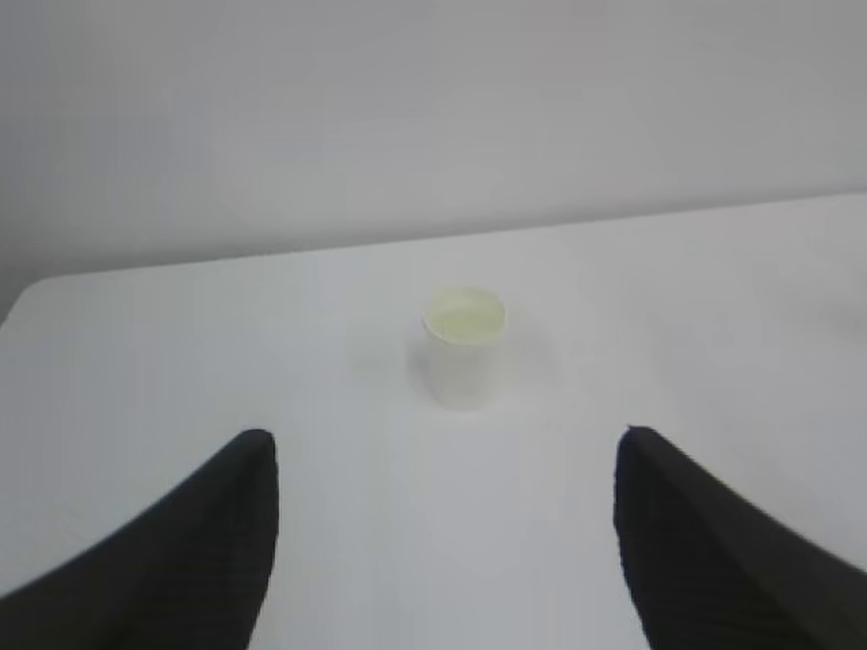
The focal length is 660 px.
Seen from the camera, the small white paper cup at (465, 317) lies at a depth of 53.4 centimetres.
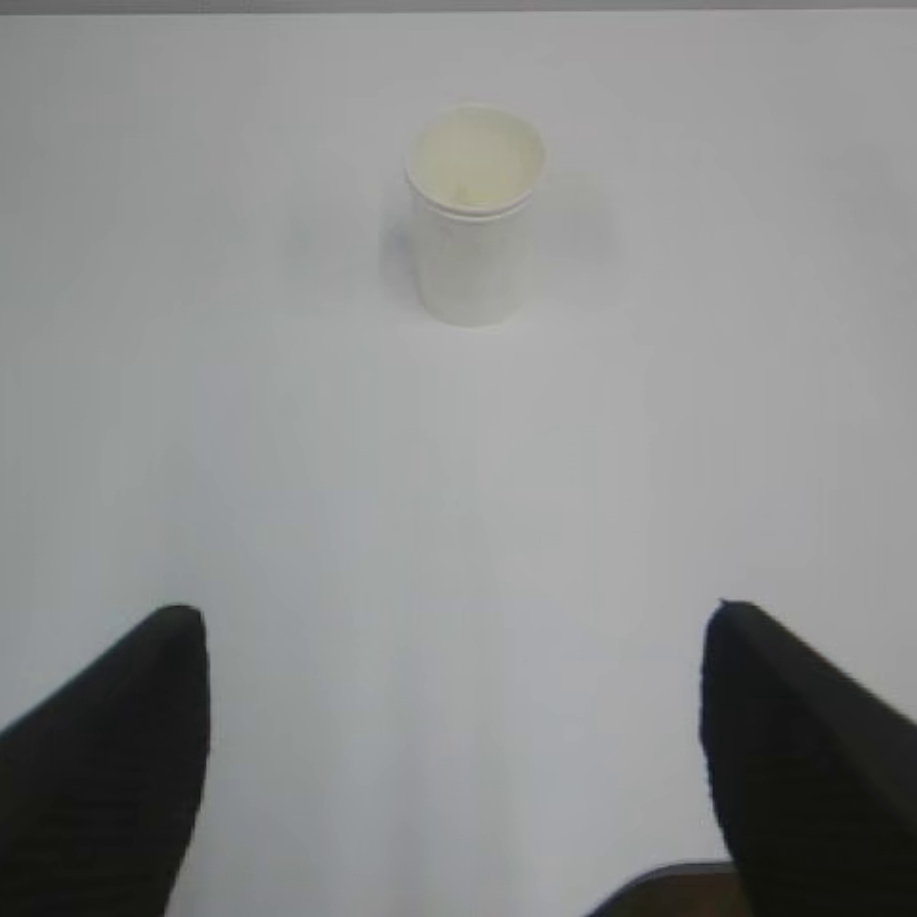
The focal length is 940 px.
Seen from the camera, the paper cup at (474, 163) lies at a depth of 47.4 centimetres.
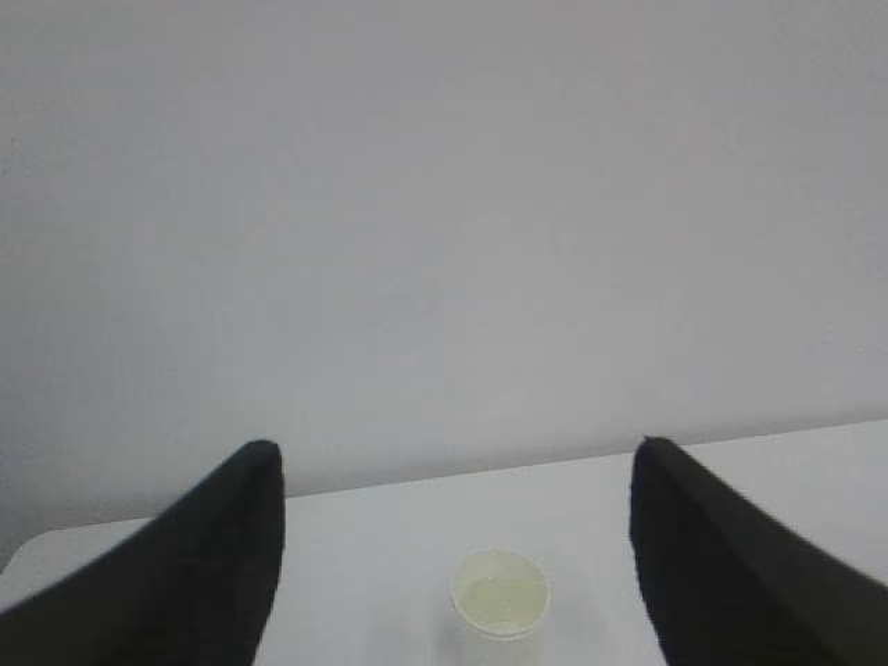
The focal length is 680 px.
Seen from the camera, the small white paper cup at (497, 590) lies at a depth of 47.7 centimetres.
